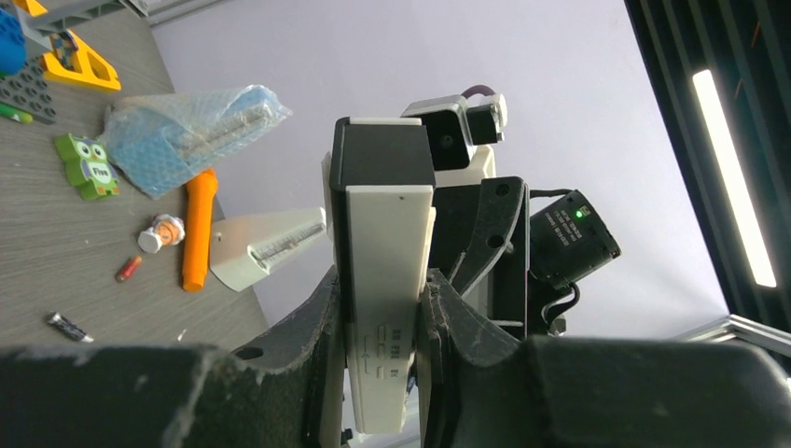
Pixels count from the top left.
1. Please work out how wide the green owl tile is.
About 45 millimetres.
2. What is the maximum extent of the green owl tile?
About 70 millimetres.
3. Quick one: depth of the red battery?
About 470 millimetres.
